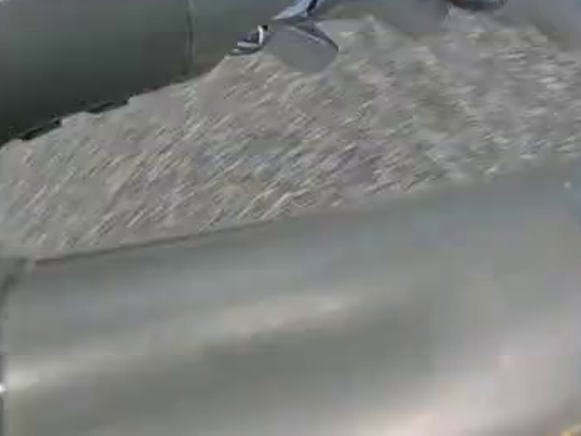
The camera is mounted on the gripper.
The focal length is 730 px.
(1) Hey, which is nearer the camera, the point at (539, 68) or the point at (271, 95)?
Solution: The point at (539, 68)
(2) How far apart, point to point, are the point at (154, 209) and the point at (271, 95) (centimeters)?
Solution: 14.6 cm
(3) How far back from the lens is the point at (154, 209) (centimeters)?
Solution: 66.2 cm
